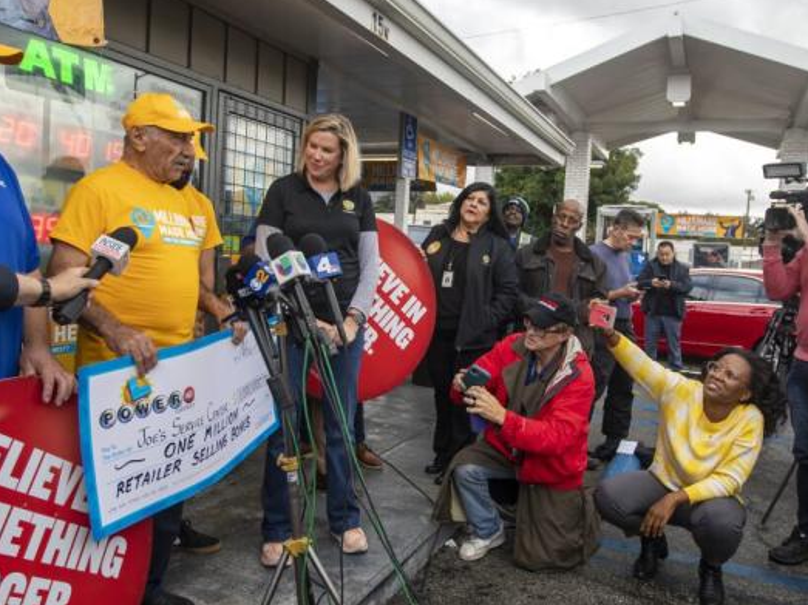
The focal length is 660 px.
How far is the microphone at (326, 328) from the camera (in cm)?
181.6
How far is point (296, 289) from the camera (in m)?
1.706
